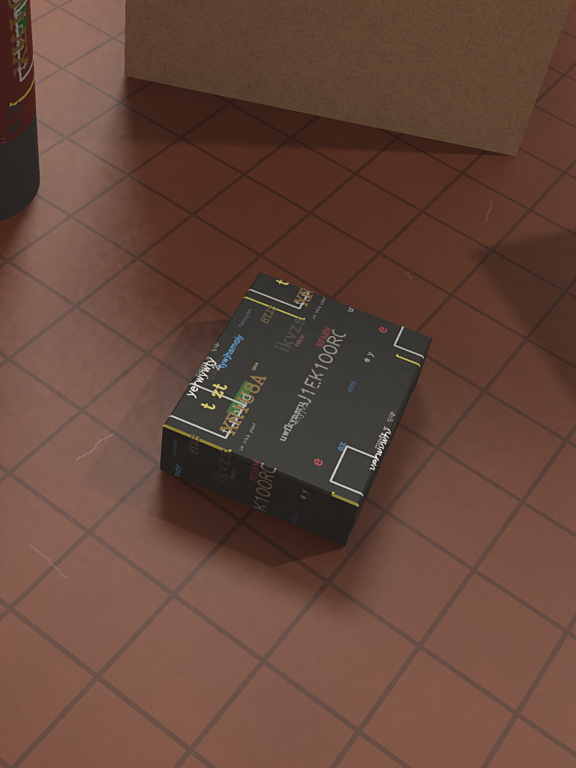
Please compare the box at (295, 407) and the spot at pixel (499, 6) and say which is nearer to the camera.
the box at (295, 407)
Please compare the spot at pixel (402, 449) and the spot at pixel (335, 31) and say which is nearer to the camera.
the spot at pixel (402, 449)
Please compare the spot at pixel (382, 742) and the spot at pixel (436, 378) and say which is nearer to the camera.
the spot at pixel (382, 742)
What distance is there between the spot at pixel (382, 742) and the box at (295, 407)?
roughly 4.7 inches
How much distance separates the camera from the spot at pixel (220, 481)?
roughly 15.6 inches
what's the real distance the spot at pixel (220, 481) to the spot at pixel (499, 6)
roughly 10.0 inches
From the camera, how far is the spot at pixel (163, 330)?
roughly 17.7 inches
